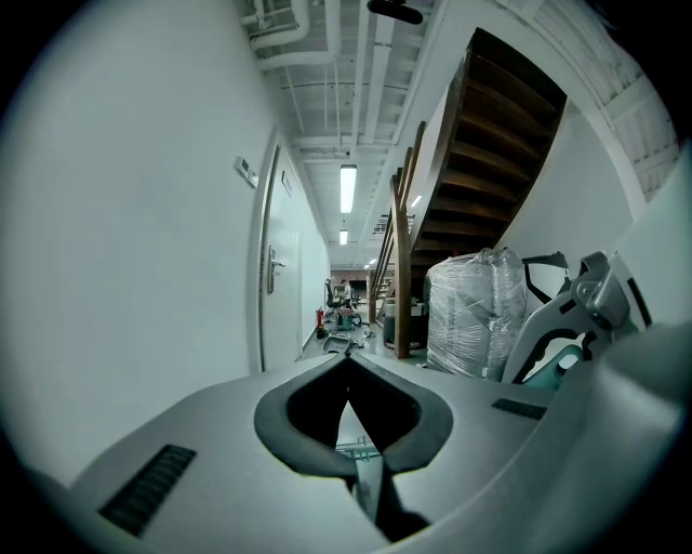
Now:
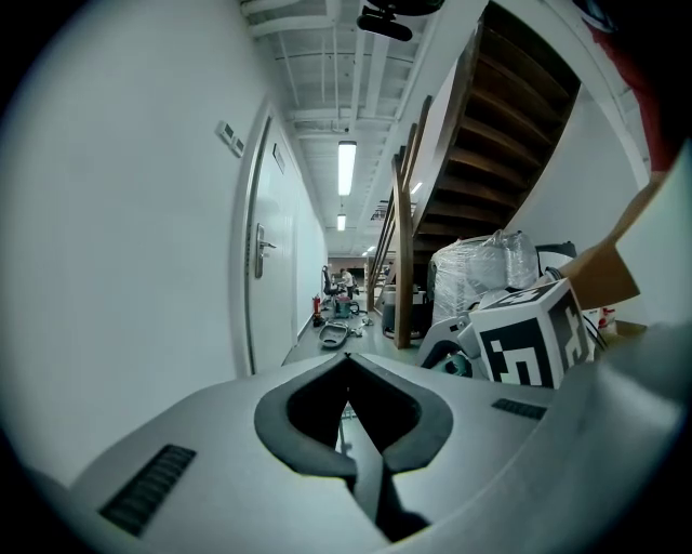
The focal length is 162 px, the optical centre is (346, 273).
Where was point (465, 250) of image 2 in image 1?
[455, 267]
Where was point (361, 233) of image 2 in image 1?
[363, 246]
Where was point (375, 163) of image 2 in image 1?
[375, 183]
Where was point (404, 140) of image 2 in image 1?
[401, 162]
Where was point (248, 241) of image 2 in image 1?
[261, 262]
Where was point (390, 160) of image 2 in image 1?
[389, 180]
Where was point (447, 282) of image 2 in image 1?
[440, 296]
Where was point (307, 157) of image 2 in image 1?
[311, 178]
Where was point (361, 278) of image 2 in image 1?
[363, 290]
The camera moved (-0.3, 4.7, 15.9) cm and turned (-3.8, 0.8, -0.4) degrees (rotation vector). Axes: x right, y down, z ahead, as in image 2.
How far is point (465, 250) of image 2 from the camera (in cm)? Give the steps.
Match in image 1: (455, 267)
Lens distortion: too large to triangulate
Depth by eye: about 106.6 cm
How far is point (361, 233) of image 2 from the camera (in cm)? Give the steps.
Match in image 1: (363, 246)
Lens distortion: small
Without the rotation = (363, 246) rotated by (3.8, -0.8, 0.4) degrees = (361, 235)
Shift in y = 235 - 233 = 2 px, too small to triangulate
Depth by eye: about 313.1 cm
